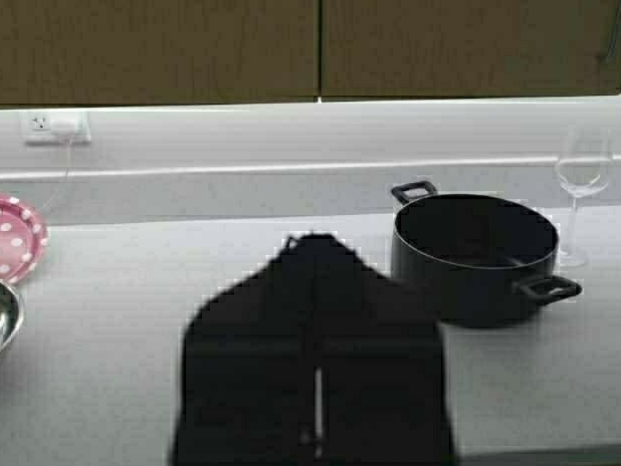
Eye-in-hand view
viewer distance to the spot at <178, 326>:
75 cm
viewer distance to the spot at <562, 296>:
68 cm
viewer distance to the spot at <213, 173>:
96 cm
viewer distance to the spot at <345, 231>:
96 cm
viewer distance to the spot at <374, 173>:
95 cm
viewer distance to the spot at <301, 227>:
97 cm
